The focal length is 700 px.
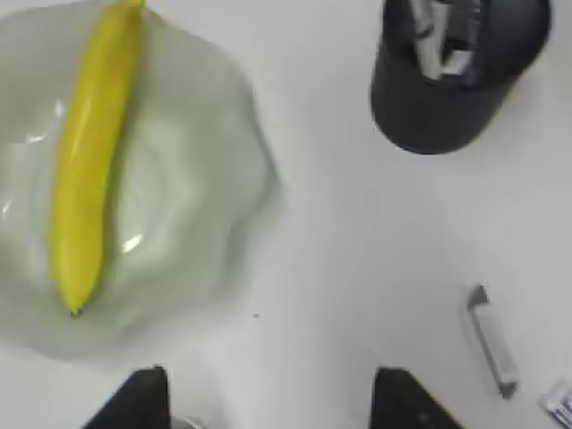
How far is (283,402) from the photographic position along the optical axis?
16.09 inches

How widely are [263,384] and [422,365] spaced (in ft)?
0.307

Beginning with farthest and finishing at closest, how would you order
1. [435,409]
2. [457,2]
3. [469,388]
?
[469,388], [457,2], [435,409]

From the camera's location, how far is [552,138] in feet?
1.426

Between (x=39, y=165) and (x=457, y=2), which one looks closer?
(x=457, y=2)

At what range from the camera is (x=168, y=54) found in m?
0.409

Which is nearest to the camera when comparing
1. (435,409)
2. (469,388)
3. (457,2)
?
(435,409)

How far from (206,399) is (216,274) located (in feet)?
0.255

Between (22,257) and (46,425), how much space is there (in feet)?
0.339

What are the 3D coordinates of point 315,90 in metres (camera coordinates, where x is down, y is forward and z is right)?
(-0.079, 0.450, 0.019)

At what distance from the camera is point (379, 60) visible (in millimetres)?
384

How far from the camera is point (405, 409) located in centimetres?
10.0

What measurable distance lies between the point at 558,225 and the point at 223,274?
202mm

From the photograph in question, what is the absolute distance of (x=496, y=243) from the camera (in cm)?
42.2

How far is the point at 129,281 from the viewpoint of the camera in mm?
423

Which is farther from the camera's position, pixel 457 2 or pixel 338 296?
pixel 338 296

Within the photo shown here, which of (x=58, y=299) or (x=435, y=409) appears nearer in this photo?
(x=435, y=409)

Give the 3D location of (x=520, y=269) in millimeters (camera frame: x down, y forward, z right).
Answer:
(32, 418, 137)

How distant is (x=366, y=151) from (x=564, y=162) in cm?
11.7

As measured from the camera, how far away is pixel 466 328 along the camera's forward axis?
1.355 feet

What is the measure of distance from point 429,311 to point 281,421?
0.354 feet

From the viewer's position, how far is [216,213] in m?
0.421

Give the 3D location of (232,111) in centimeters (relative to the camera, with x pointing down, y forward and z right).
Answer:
(-5.9, 40.0, -3.1)
